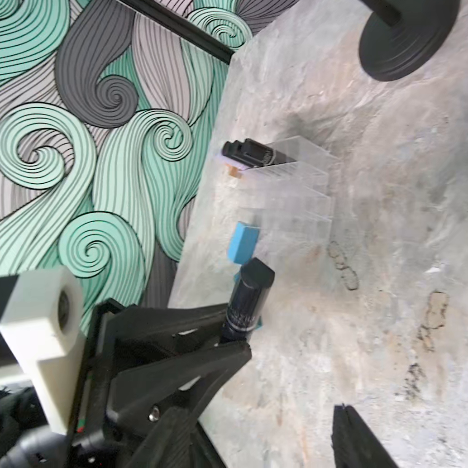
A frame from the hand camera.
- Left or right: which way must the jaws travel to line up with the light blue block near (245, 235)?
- left
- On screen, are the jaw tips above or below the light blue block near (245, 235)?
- In the shot, the jaw tips are below the light blue block near (245, 235).
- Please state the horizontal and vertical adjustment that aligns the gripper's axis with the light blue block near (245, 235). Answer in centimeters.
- Move the gripper 1.6 cm to the left and 15.6 cm down.
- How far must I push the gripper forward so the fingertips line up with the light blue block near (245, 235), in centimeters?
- It's 30.0 cm.
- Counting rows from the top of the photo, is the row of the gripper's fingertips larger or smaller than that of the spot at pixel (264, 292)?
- The row number is larger for the gripper's fingertips.
